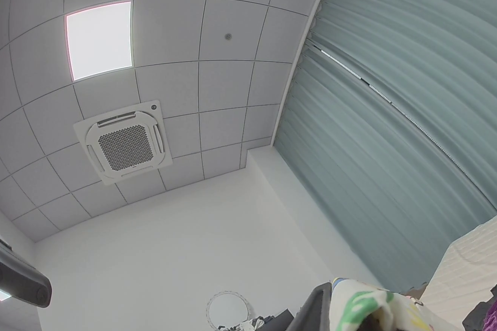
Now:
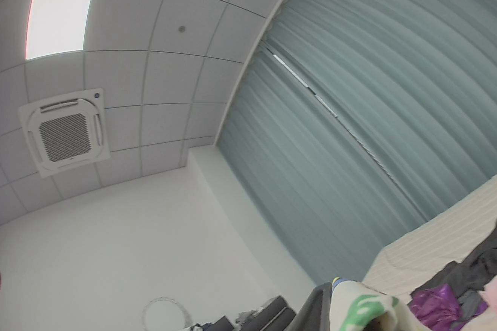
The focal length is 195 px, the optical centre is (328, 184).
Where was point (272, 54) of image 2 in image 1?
[320, 50]
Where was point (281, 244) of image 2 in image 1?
[342, 240]
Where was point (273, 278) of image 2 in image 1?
[334, 273]
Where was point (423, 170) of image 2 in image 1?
[492, 156]
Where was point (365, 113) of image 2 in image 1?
[425, 99]
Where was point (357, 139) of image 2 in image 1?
[420, 128]
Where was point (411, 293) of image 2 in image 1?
[492, 289]
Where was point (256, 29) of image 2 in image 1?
[301, 28]
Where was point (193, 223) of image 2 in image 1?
[255, 221]
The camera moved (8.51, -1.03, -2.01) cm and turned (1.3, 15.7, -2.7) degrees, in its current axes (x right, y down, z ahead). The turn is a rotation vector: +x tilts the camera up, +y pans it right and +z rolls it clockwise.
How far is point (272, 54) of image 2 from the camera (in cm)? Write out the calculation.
Same point in image 1: (320, 50)
Lens distortion: too large to triangulate
Estimated depth ≈ 184.7 cm
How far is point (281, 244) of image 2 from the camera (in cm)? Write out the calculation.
Same point in image 1: (342, 240)
Lens distortion: small
Corrected for the turn = (342, 240) rotated by (-1.3, -15.7, 2.7) degrees = (285, 245)
Shift in x = 285 - 281 = 4 px, too small to triangulate
Estimated depth ≈ 247.5 cm
